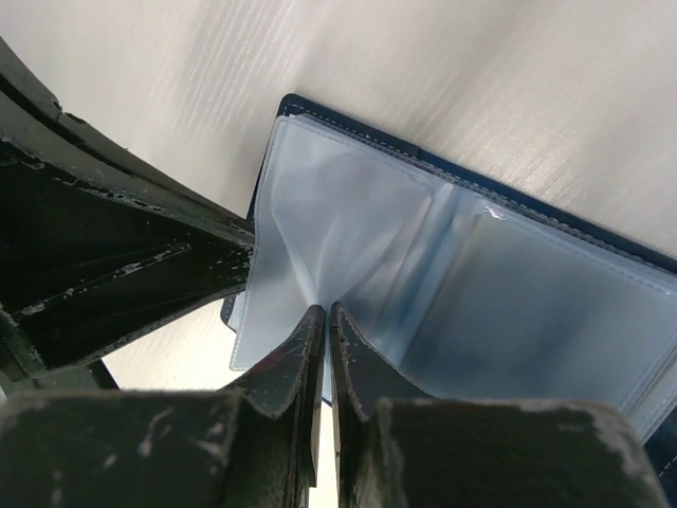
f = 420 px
What depth would a depth sensor at the camera report for the point at column 39, row 37? No need to be exact.
Answer: The depth is 0.25 metres.
How far does the camera sit from the point at column 559, row 336? No need to be exact.
Answer: It's roughly 0.12 metres from the lens.
How far is the point at column 83, row 221 from me, looking through this camera? No need to be exact.
Answer: The depth is 0.11 metres.
From this vantage point, how far off is the point at column 373, row 121? No need to be exact.
Answer: The point at column 373, row 121 sits about 0.14 metres away.
Now find how far the point at column 230, row 92 is from the point at column 559, row 336. No need to be exact.
Answer: ~0.15 metres
